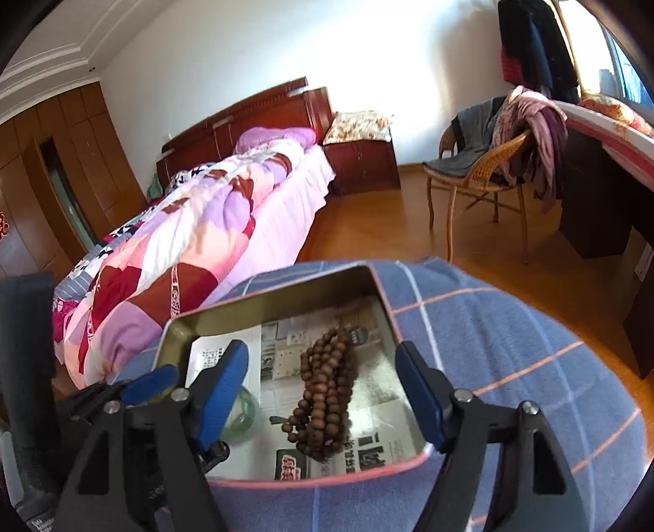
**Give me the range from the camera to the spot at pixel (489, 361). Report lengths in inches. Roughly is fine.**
6in

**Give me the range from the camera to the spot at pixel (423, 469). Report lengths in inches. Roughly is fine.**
4in

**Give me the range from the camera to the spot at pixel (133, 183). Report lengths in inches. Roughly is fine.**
101in

